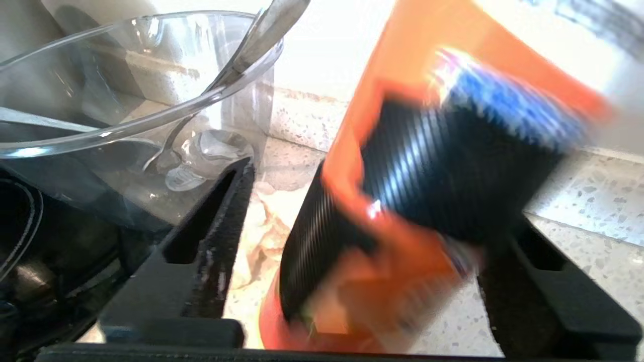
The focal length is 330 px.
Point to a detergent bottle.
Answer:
[402,125]

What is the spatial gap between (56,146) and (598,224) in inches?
10.93

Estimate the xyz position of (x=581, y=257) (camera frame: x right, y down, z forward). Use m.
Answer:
(0.142, 0.040, 0.177)

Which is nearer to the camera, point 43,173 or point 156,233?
point 43,173

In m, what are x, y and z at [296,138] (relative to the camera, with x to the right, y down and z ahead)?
(-0.021, -0.037, 0.262)

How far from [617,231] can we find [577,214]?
0.021 meters

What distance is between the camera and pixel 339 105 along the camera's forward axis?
24.8cm

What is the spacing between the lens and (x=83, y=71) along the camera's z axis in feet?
0.806

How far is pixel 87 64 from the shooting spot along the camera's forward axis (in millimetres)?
244

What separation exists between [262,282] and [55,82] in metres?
0.204

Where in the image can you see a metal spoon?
(261, 35)

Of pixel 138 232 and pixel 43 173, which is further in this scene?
pixel 138 232

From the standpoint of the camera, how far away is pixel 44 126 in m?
0.181

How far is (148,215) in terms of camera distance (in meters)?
0.193

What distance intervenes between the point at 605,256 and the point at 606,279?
15mm

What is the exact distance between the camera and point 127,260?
19.9 cm

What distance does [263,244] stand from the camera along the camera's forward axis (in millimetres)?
199

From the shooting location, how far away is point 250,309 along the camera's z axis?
6.87 inches
